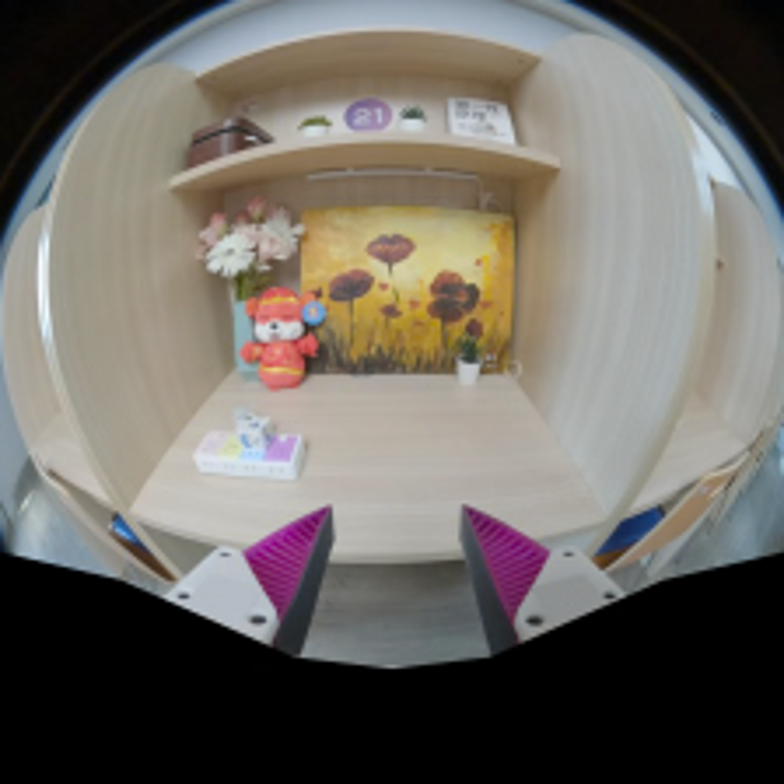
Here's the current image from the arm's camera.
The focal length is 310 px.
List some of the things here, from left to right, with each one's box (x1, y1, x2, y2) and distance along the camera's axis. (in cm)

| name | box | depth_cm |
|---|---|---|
| tissue box | [192, 430, 304, 480] | 43.3 |
| flower bouquet | [196, 196, 304, 378] | 55.1 |
| light blue vase | [234, 301, 259, 378] | 65.0 |
| red plush toy | [242, 287, 318, 392] | 64.7 |
| poppy flower painting | [301, 206, 514, 374] | 66.8 |
| small potted plant | [455, 318, 483, 385] | 70.6 |

